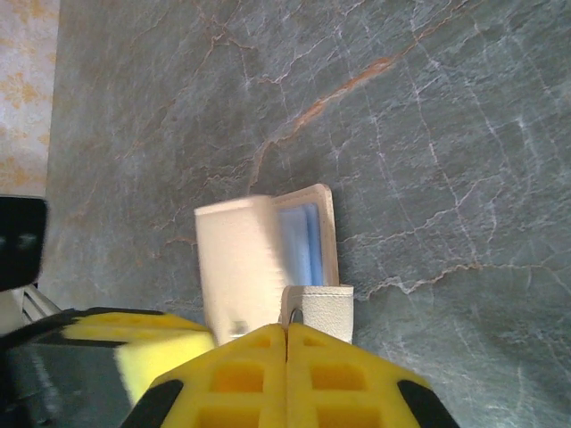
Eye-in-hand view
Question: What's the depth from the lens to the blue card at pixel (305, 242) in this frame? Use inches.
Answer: 5.8 inches

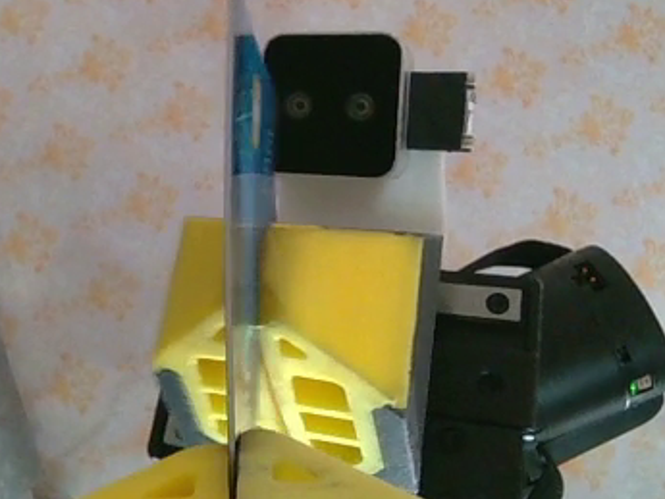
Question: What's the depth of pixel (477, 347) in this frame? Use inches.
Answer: 8.0 inches

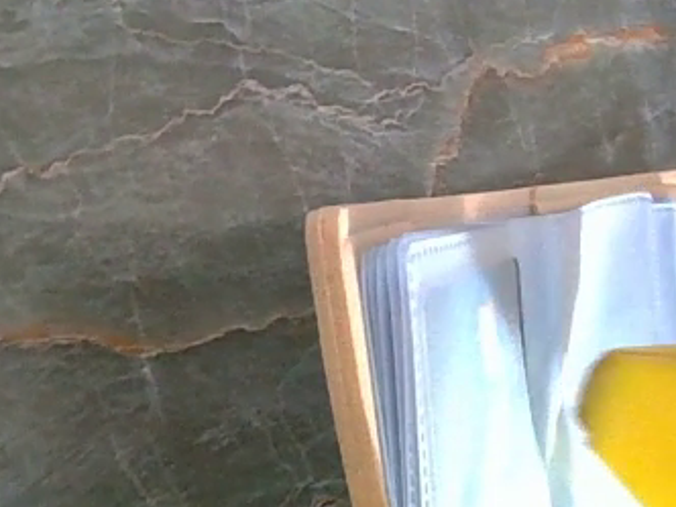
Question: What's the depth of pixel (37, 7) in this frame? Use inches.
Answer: 4.3 inches

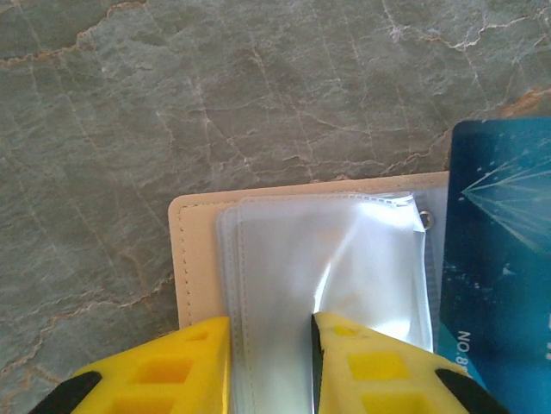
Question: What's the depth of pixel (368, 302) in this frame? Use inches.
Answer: 3.7 inches

